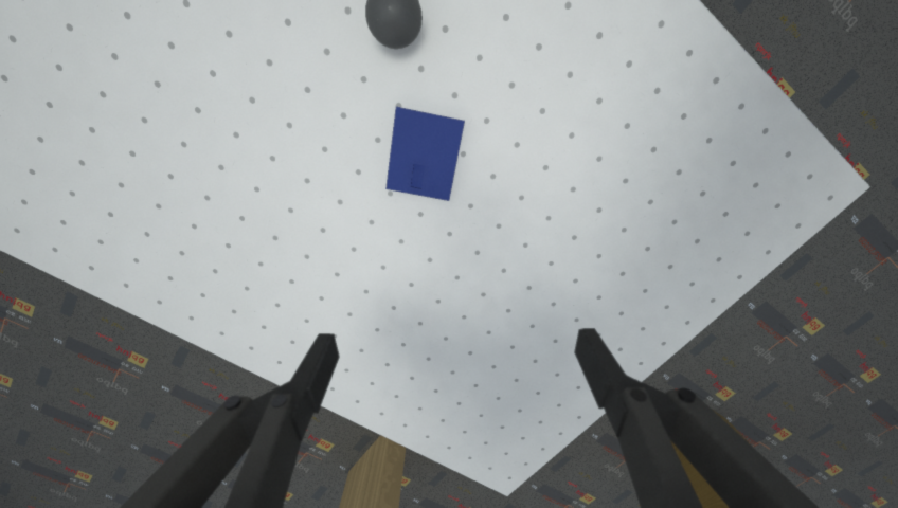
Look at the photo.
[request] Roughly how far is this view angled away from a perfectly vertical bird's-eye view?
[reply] Around 22 deg.
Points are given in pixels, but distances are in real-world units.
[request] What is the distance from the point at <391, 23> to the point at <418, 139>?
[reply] Around 9 centimetres.
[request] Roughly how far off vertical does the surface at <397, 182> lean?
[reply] Around 90 deg.
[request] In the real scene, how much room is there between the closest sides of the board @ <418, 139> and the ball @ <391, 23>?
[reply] Around 4 centimetres.
